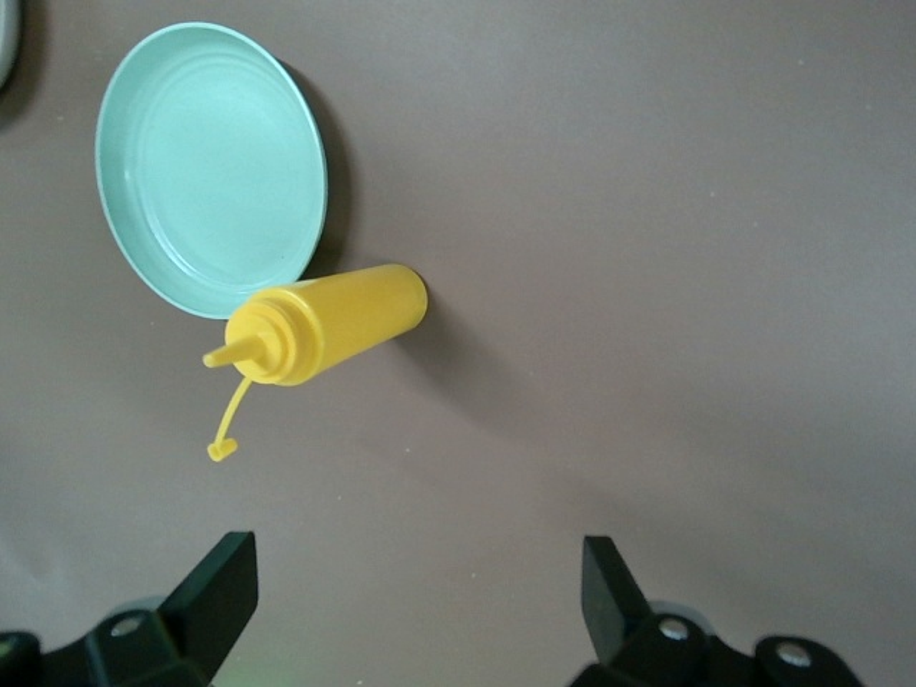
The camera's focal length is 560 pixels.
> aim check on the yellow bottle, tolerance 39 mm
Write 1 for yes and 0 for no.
0
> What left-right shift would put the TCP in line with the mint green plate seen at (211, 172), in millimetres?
171 mm to the left
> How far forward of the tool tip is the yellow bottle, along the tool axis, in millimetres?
86 mm
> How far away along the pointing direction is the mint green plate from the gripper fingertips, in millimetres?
264 mm
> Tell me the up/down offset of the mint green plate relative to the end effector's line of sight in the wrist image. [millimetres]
158 mm up
